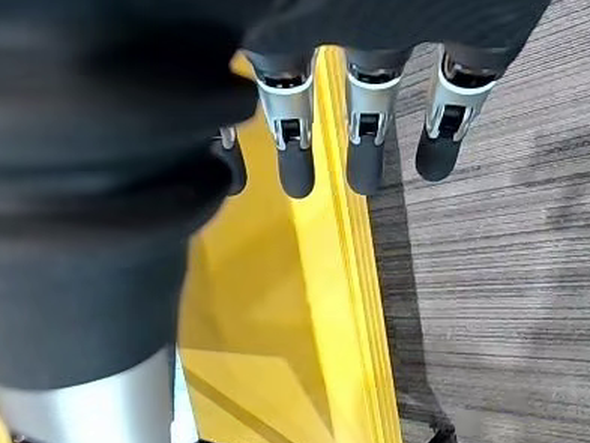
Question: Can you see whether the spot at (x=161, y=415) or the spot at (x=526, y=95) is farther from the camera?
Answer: the spot at (x=526, y=95)

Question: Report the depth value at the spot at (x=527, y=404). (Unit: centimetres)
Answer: 61.2 cm

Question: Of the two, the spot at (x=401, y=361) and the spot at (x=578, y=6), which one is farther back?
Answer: the spot at (x=401, y=361)

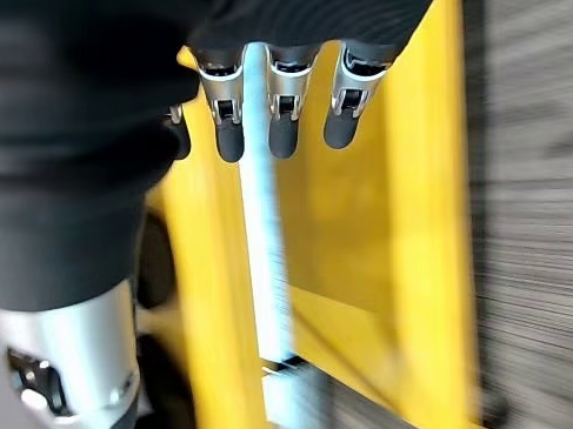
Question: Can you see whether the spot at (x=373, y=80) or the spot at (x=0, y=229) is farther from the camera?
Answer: the spot at (x=373, y=80)

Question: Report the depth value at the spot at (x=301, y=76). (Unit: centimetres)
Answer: 14.4 cm

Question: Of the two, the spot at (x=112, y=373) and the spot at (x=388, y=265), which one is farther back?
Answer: the spot at (x=388, y=265)

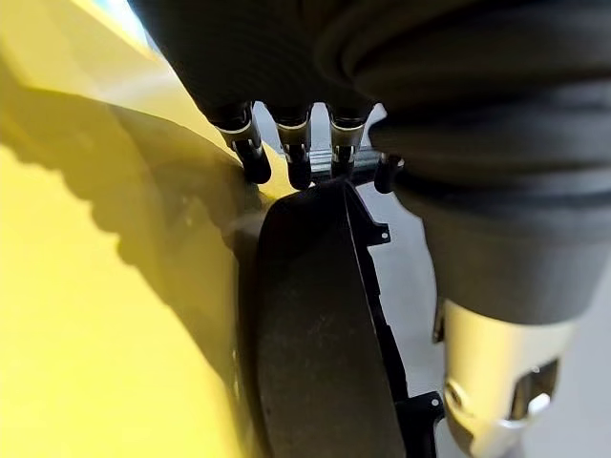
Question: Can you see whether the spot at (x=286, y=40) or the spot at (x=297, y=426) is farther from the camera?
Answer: the spot at (x=297, y=426)

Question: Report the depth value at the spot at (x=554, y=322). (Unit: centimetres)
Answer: 6.2 cm

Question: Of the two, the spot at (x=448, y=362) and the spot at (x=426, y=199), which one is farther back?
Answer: the spot at (x=448, y=362)

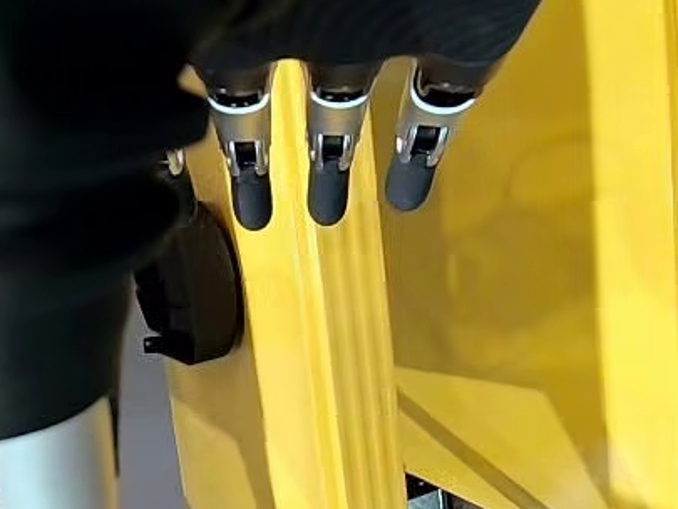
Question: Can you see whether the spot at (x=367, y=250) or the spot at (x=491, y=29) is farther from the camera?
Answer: the spot at (x=367, y=250)

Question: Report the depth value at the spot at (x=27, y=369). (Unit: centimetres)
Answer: 5.4 cm

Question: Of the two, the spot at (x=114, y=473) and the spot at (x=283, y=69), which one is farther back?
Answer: the spot at (x=283, y=69)

